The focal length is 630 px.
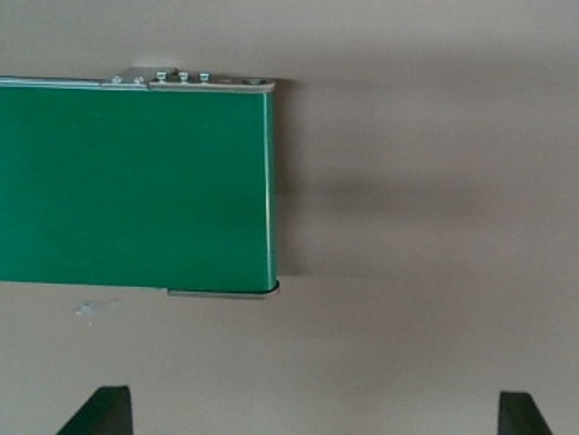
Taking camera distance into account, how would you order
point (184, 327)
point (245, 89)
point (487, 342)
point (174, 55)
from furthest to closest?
1. point (184, 327)
2. point (487, 342)
3. point (174, 55)
4. point (245, 89)

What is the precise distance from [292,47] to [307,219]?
14.1 centimetres

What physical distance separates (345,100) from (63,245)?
23.4cm

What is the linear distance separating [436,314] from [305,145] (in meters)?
0.188

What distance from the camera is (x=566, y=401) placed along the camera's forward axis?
55.5 cm

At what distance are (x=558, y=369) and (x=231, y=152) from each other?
0.351 m

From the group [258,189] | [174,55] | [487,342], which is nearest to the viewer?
[258,189]

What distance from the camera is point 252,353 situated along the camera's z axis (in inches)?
22.88

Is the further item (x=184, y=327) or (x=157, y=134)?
(x=184, y=327)

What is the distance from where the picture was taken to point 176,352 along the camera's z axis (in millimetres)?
592

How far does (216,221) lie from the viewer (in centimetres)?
45.6

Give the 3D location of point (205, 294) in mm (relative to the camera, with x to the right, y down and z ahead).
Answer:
(-62, 57, 484)

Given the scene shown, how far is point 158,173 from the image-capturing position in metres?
0.446

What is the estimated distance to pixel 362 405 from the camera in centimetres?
58.7

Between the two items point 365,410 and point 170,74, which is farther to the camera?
point 365,410

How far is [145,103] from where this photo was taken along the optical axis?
427 millimetres

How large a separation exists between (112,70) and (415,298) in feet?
1.012

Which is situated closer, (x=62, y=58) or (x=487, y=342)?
(x=62, y=58)

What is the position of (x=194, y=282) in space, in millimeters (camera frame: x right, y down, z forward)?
(-69, 48, 478)

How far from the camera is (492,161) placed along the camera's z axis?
0.475 m

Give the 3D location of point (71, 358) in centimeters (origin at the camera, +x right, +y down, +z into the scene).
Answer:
(-20.0, 13.0, 61.2)

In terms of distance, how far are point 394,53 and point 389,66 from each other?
0.010m

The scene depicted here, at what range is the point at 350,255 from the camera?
52.6 centimetres
